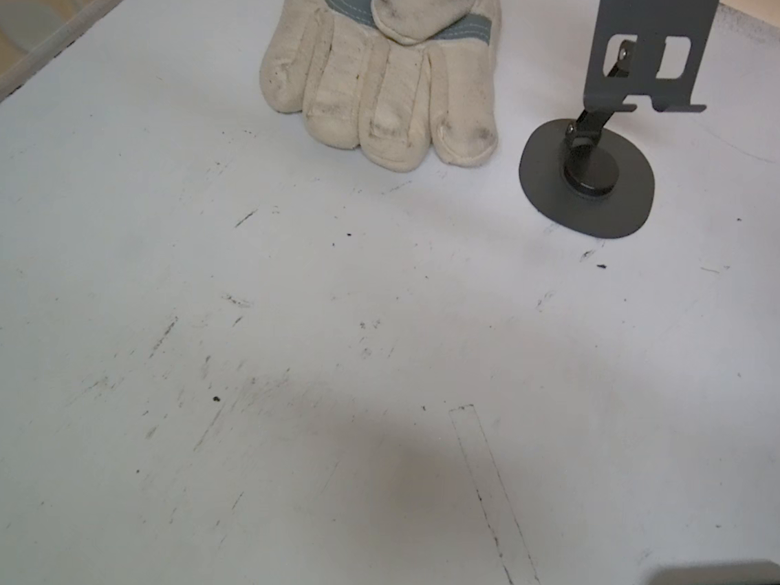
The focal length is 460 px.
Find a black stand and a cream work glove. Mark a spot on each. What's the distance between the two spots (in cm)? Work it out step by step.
Black stand: pixel (587, 176), depth: about 26.9 cm
Cream work glove: pixel (385, 38), depth: about 27.5 cm
Gap in the image plane: about 14.3 cm
Depth gap = 27.5 - 26.9 = 0.6 cm
Distance = sqrt(gap in the image plane^2 + depth gap^2) = sqrt(14.3^2 + 0.6^2) = 14.3 cm
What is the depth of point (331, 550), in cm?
18.4
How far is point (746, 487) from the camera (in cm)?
21.7
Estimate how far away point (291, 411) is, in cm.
20.3
